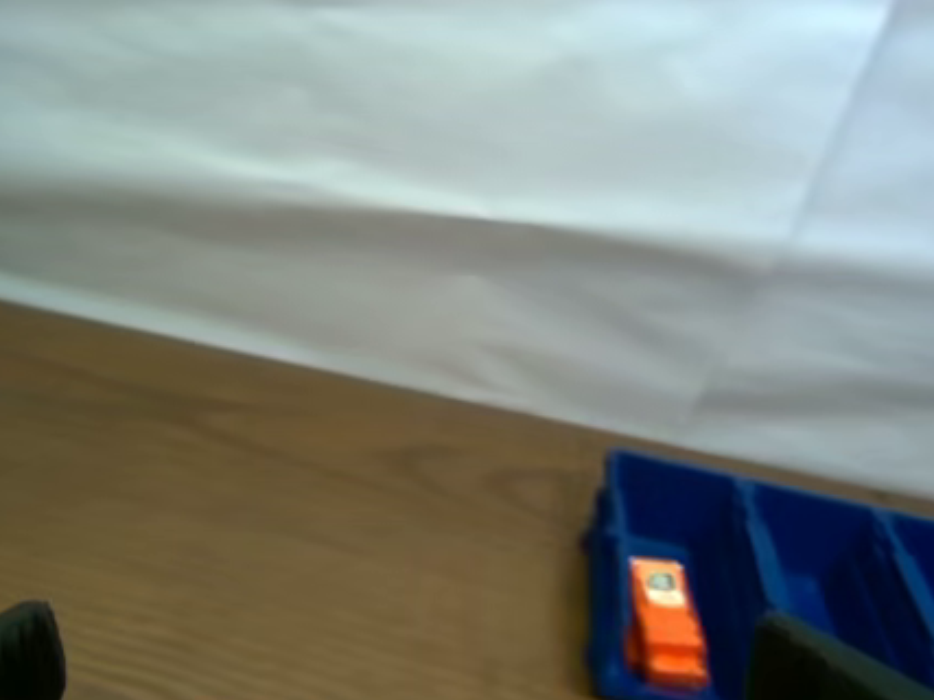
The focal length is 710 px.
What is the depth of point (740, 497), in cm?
49.9
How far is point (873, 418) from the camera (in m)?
0.608
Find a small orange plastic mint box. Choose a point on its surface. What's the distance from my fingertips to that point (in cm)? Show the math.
Where the fingertips would meet: at (391, 653), depth: about 9.6 cm
Small orange plastic mint box: at (663, 648), depth: about 44.3 cm
Ahead = object depth - fingertip depth = 44.3 - 9.6 = 34.7 cm
Right of the fingertips: about 17.2 cm
Down from the fingertips: about 12.6 cm
Total distance = sqrt(ahead^2 + right^2 + down^2) = sqrt(34.7^2 + 17.2^2 + 12.6^2) = 40.7 cm
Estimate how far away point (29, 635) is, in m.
0.094
